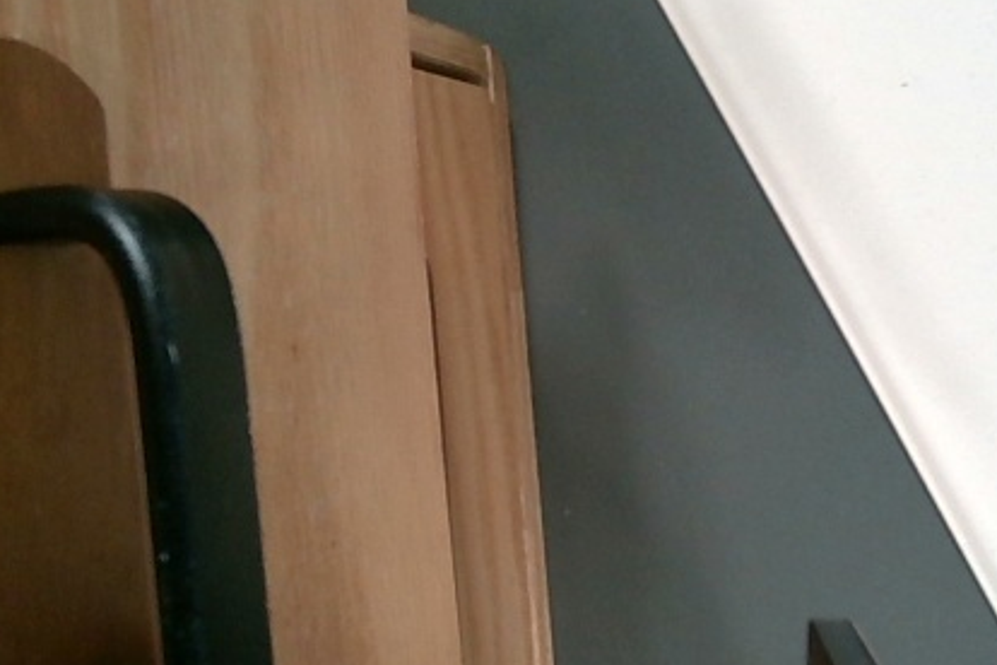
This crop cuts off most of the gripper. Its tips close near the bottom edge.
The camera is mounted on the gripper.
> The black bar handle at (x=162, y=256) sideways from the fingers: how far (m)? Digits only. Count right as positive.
-0.046
